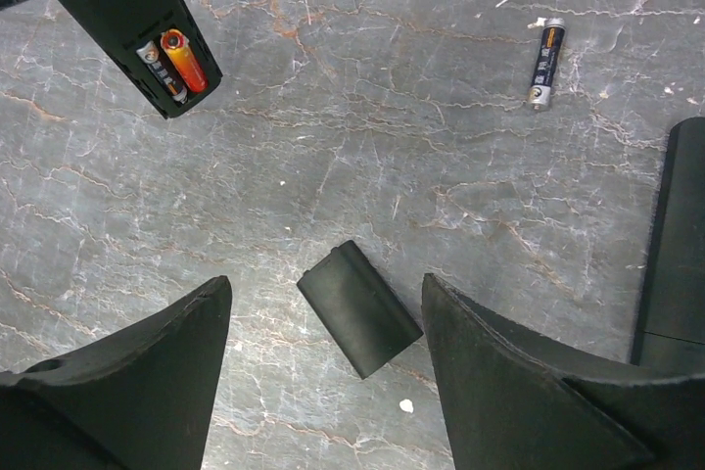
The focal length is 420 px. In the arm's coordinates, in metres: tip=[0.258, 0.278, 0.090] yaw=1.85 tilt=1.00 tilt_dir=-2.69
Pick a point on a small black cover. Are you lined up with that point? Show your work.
Small black cover: at (363, 315)
Where the gripper would land if lowered straight down: (362, 282)
Offset right in the image ~ 0.001 m
Offset up in the image ~ -0.017 m
Image right, in the arm's axes = (cos(yaw), sin(yaw)) = (cos(1.85), sin(1.85)) = (-0.276, 0.961)
Image up, in the arm's axes = (-sin(yaw), cos(yaw)) = (-0.961, -0.276)
Move = offset right * image right + offset up * image up = 0.001 * (-0.276, 0.961) + (-0.017) * (-0.961, -0.276) = (0.016, 0.006) m
Target = tip + move = (0.258, 0.278) + (0.016, 0.006) = (0.274, 0.284) m
Length of the move = sqrt(0.016**2 + 0.006**2) = 0.017 m
Lined up (within 0.02 m)? 0.017 < 0.02, so yes
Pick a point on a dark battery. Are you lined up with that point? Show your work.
Dark battery: at (554, 29)
Where the gripper would land if lowered straight down: (362, 282)
Offset right in the image ~ 0.095 m
Offset up in the image ~ 0.118 m
Image right, in the arm's axes = (cos(yaw), sin(yaw)) = (cos(1.85), sin(1.85)) = (-0.276, 0.961)
Image up, in the arm's axes = (-sin(yaw), cos(yaw)) = (-0.961, -0.276)
Move = offset right * image right + offset up * image up = 0.095 * (-0.276, 0.961) + 0.118 * (-0.961, -0.276) = (-0.140, 0.059) m
Target = tip + move = (0.258, 0.278) + (-0.140, 0.059) = (0.118, 0.337) m
Length of the move = sqrt((-0.140)**2 + 0.059**2) = 0.152 m
Lined up (within 0.02 m)? 0.152 >= 0.02, so no
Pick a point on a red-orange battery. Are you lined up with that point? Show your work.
Red-orange battery: at (173, 39)
Where the gripper would land if lowered straight down: (362, 282)
Offset right in the image ~ -0.070 m
Offset up in the image ~ 0.107 m
Image right, in the arm's axes = (cos(yaw), sin(yaw)) = (cos(1.85), sin(1.85)) = (-0.276, 0.961)
Image up, in the arm's axes = (-sin(yaw), cos(yaw)) = (-0.961, -0.276)
Move = offset right * image right + offset up * image up = -0.070 * (-0.276, 0.961) + 0.107 * (-0.961, -0.276) = (-0.084, -0.097) m
Target = tip + move = (0.258, 0.278) + (-0.084, -0.097) = (0.174, 0.181) m
Length of the move = sqrt((-0.084)**2 + (-0.097)**2) = 0.128 m
Lined up (within 0.02 m)? 0.128 >= 0.02, so no
